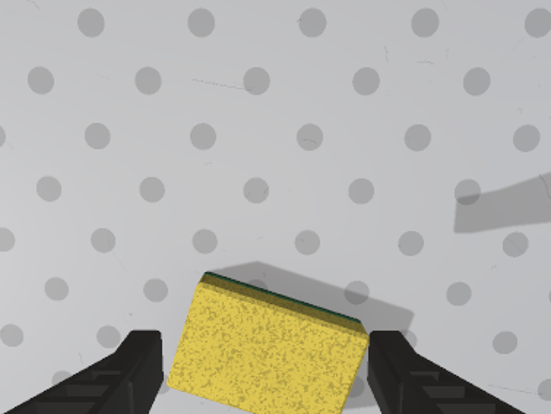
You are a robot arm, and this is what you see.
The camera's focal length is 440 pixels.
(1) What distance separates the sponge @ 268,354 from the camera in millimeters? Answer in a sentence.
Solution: The depth of the sponge @ 268,354 is 211 millimeters.
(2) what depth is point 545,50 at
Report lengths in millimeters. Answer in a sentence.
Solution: From the viewpoint of this photo, point 545,50 is 222 millimeters away.
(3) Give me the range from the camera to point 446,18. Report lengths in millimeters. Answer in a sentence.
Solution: The scene depth at point 446,18 is 220 millimeters.
